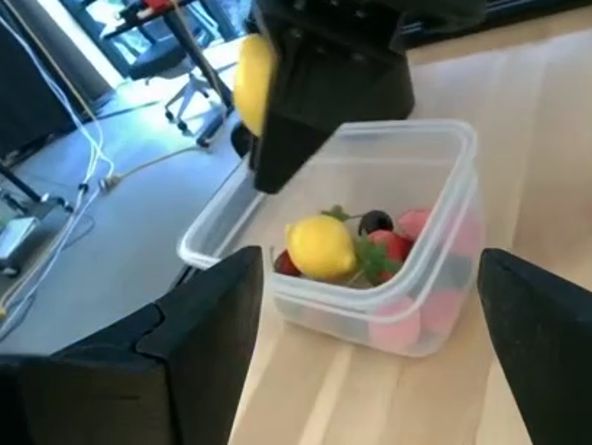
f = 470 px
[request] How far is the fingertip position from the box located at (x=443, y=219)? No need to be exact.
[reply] About 5 inches straight-line.
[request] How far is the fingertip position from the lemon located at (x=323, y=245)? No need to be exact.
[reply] About 7 inches straight-line.
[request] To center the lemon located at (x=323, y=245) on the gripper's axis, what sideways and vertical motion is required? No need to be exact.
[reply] You'd move 1 inch left and 3 inches down.
